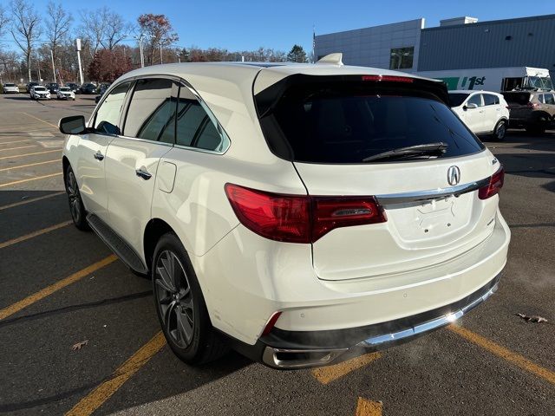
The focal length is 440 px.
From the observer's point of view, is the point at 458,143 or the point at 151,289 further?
the point at 151,289

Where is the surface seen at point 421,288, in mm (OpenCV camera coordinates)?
(724, 402, 2199)

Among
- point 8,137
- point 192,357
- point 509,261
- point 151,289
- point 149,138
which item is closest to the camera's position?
point 192,357

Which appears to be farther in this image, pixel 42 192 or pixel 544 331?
pixel 42 192

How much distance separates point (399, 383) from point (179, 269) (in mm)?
1500

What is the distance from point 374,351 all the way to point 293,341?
1.46 feet

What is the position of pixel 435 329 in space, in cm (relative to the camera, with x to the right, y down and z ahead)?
(84, 65, 233)

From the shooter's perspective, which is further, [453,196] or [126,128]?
[126,128]

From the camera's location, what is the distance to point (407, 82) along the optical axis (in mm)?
2615

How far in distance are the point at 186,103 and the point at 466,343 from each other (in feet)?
8.29

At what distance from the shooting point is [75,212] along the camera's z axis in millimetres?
5262

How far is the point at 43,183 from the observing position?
26.5 ft

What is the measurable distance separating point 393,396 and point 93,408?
1.69m

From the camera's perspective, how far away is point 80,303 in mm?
3566

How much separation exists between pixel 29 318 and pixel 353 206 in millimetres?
2732

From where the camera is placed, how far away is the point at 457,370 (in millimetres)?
2773

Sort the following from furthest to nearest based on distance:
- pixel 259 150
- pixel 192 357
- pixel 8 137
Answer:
pixel 8 137 > pixel 192 357 > pixel 259 150

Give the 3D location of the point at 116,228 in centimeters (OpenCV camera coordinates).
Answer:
(-136, 17, 371)

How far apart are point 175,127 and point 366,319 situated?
68.5 inches

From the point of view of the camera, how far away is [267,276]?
77.3 inches

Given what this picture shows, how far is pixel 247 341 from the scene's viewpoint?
212cm

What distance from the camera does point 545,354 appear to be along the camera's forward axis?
9.68 feet

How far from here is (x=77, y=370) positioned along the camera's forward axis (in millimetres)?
2729
